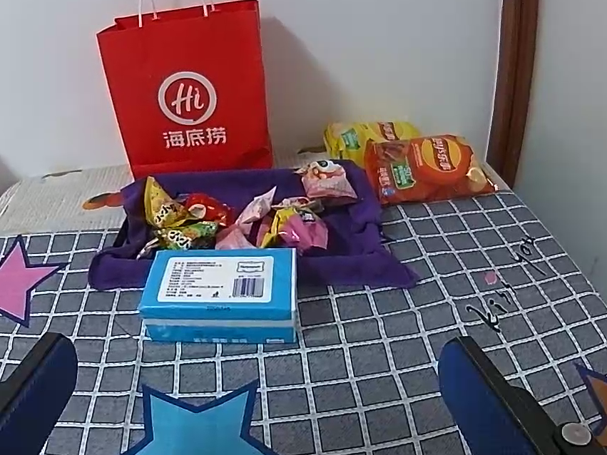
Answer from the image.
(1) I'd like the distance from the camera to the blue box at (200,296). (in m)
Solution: about 0.422 meters
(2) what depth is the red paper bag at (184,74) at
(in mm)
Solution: about 585 millimeters
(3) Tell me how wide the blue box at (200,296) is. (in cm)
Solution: about 9.7 centimeters
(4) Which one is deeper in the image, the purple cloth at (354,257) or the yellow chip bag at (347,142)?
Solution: the yellow chip bag
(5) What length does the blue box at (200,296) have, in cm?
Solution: about 15.4 centimeters
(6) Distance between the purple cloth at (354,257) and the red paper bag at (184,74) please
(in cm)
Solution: about 33.8 centimeters
